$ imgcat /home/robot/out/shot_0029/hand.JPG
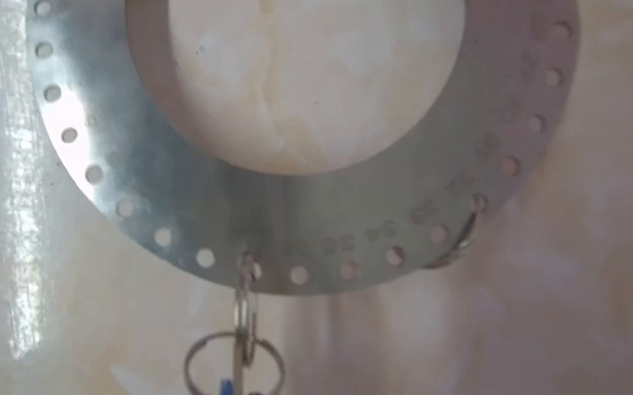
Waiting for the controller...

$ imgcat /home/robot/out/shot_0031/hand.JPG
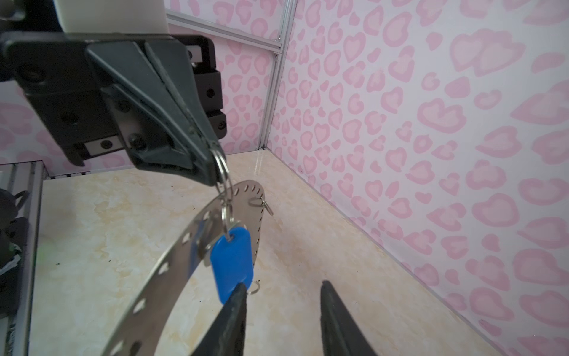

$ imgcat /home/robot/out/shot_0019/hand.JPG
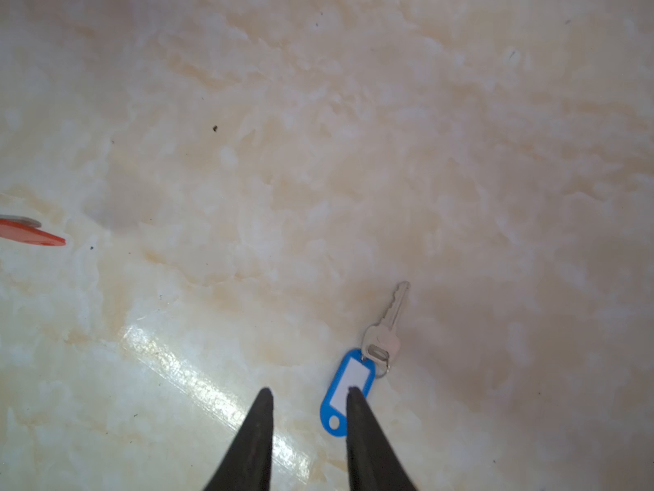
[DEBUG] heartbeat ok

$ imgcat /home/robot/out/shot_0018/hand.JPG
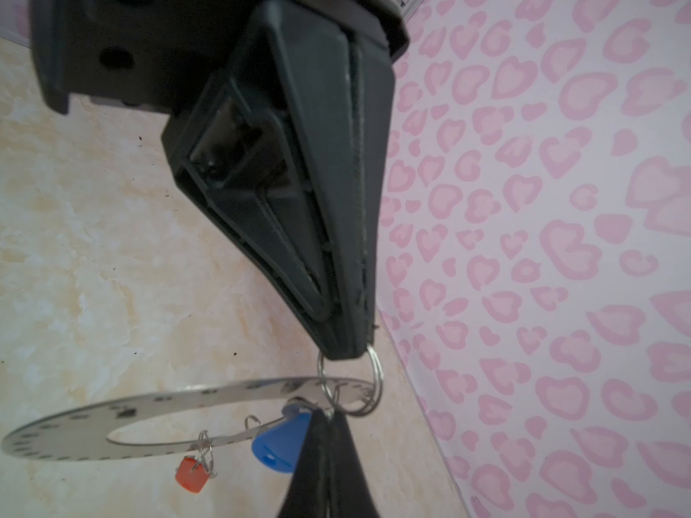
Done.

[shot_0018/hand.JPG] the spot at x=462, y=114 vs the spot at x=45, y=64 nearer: The spot at x=45, y=64.
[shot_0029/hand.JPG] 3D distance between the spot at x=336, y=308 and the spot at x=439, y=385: 40 mm.
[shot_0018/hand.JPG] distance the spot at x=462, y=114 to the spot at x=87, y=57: 681 mm.
